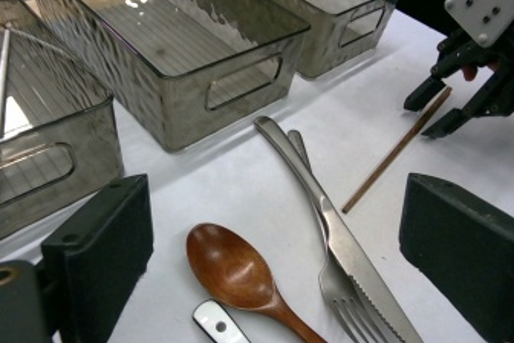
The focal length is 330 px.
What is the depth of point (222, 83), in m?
0.338
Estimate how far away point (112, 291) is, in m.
0.074
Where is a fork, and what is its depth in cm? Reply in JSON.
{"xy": [357, 317], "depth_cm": 21.1}
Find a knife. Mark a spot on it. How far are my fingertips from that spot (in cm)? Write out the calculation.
Where the fingertips would meet: pixel (278, 190), depth ~ 11.4 cm
Knife: pixel (346, 248), depth ~ 23.0 cm
Ahead = object depth - fingertip depth = 23.0 - 11.4 = 11.6 cm
Right of the fingertips ~ 5.7 cm
Down from the fingertips ~ 4.8 cm
Straight-line distance = sqrt(ahead**2 + right**2 + down**2) = sqrt(11.6**2 + 5.7**2 + 4.8**2) = 13.8 cm
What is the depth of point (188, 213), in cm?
24.4
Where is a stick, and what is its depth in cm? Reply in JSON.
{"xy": [422, 120], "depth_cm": 35.5}
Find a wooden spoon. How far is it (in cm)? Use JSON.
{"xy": [230, 265], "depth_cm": 20.6}
